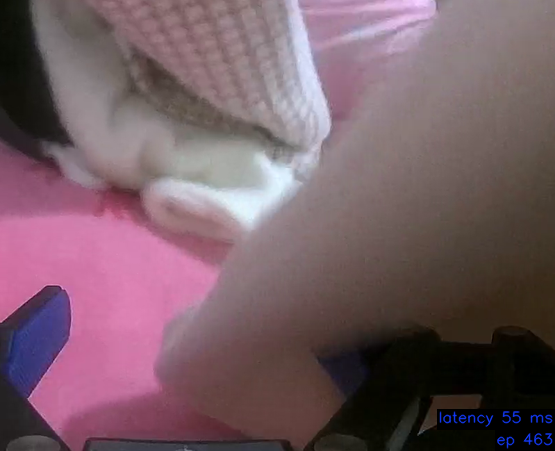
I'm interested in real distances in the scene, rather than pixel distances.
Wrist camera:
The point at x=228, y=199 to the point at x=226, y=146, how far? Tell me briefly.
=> Best guess: 4.3 centimetres.
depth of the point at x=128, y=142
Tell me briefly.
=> Close to 34.3 centimetres.
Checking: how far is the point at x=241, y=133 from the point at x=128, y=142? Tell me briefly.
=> About 8.4 centimetres apart.
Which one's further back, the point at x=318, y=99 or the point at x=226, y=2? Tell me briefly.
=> The point at x=318, y=99 is further.
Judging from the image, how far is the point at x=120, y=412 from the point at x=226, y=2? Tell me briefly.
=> approx 21.6 centimetres
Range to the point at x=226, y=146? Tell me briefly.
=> Roughly 37.1 centimetres.
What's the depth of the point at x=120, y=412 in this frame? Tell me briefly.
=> Around 20.2 centimetres.
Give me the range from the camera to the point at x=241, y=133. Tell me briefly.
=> 37.9 centimetres, roughly.
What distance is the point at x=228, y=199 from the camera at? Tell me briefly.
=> The point at x=228, y=199 sits about 35.2 centimetres away.
